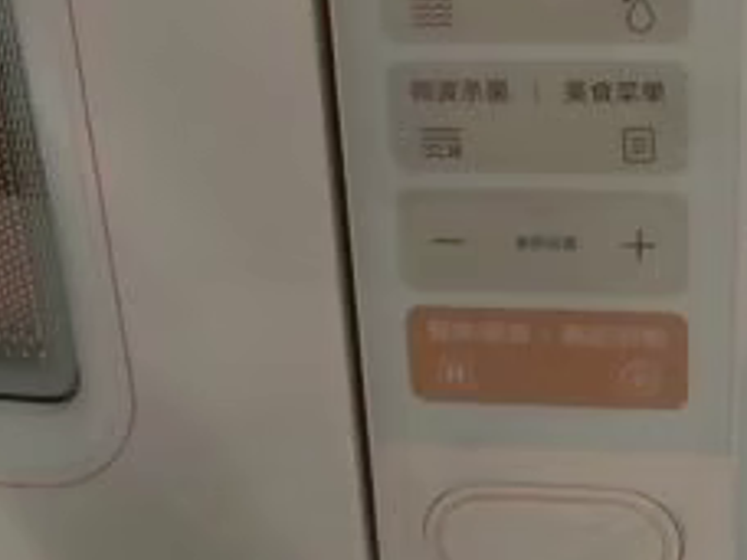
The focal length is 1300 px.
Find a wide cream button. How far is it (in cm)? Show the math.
Location: (558, 541)
Edge pixels: (426, 533), (681, 545)
Apparent span = √((681 - 426)² + (545 - 533)²) = 255 px
True span ≈ 5.8 cm
Distance = focal length · true span / apparent span = 1300 · 5.8 / 255 = 29.6 cm
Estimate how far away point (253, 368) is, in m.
0.284
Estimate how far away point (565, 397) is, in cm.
27.5
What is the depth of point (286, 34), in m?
0.253
